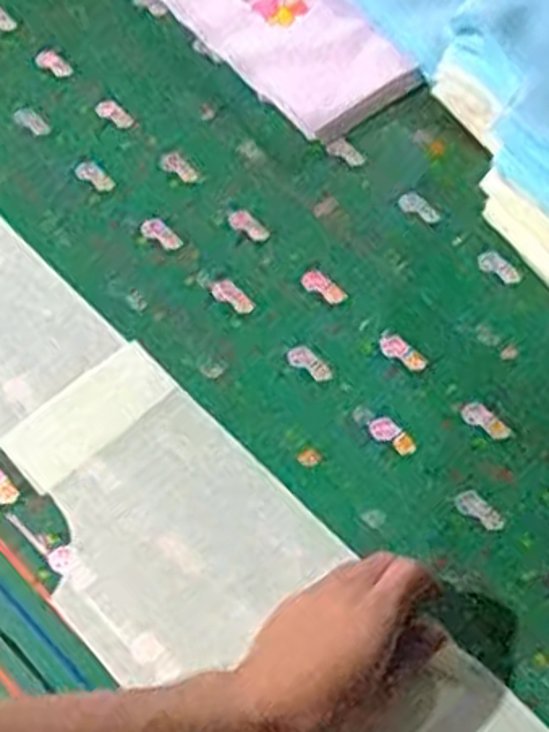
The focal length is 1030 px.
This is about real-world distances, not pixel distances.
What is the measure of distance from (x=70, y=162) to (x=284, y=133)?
0.549ft

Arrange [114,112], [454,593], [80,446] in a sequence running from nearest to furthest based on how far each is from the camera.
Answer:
1. [454,593]
2. [80,446]
3. [114,112]

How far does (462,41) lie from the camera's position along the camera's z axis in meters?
0.758

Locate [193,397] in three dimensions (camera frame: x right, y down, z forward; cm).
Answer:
(-5.3, 2.1, 68.2)

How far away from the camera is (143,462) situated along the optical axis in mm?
662

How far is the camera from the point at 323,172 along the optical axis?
0.799m

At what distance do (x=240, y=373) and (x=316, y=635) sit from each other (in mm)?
215

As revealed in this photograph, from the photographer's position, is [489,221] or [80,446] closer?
[80,446]

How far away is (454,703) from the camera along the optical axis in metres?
0.577

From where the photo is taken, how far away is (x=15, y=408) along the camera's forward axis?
0.692 meters

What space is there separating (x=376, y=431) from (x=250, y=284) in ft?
0.487

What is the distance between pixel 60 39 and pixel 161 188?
0.617 feet

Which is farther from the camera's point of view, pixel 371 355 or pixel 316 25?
pixel 316 25

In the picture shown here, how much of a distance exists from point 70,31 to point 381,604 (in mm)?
582

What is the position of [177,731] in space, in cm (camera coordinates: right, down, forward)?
(-4.4, 16.7, 47.3)

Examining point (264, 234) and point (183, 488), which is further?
point (264, 234)

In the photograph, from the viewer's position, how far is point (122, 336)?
0.712 meters

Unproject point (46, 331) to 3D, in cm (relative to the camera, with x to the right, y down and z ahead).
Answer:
(-15.6, -2.4, 71.8)

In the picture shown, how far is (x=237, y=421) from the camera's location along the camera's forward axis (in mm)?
676

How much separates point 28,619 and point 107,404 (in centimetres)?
14.6

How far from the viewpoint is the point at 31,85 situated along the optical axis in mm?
853

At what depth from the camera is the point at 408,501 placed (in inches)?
25.53

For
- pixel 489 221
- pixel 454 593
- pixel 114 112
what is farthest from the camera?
pixel 114 112
